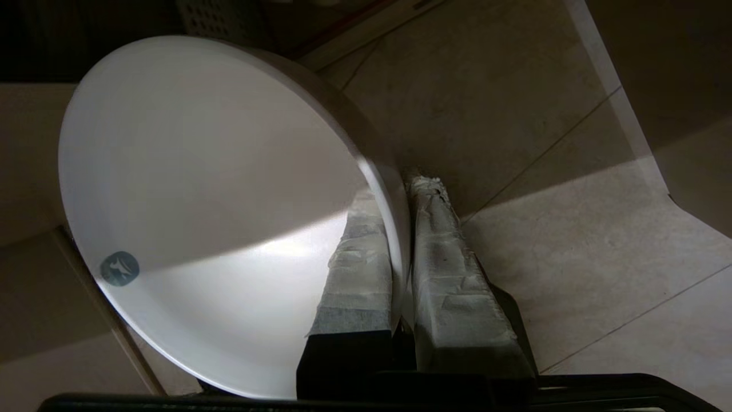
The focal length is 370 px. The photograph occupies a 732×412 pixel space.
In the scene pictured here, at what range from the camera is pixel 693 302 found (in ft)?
2.027

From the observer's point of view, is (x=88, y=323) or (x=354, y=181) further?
(x=88, y=323)

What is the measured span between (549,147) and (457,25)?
0.814 ft

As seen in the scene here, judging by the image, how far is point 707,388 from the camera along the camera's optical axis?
65.8 centimetres

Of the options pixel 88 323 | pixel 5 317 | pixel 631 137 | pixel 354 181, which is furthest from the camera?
pixel 88 323

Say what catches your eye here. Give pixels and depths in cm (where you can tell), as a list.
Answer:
- tiled floor (572, 258): 65.1 cm
- dish (206, 200)

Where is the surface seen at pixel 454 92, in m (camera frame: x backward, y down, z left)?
(-0.618, -0.194, -0.146)

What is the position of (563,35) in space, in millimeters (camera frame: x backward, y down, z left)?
(-549, -259, -294)

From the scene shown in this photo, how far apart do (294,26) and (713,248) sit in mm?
786

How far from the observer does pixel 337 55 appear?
64.0 centimetres

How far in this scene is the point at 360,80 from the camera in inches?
25.78

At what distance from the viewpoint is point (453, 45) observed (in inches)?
23.46

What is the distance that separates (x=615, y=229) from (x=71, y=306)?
128.7 centimetres

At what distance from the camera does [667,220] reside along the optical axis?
23.16 inches

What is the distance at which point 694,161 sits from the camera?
0.409 m

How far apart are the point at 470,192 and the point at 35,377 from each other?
1.120 meters

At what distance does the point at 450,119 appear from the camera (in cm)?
63.4

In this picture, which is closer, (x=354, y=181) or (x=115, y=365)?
(x=354, y=181)
